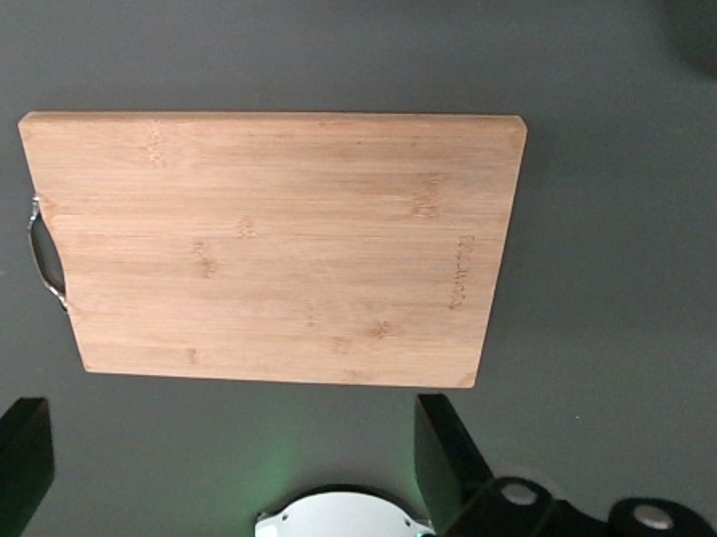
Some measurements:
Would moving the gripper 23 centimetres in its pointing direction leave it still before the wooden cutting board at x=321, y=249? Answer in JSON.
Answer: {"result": true}
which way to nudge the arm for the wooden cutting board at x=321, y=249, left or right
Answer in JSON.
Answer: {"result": "right"}
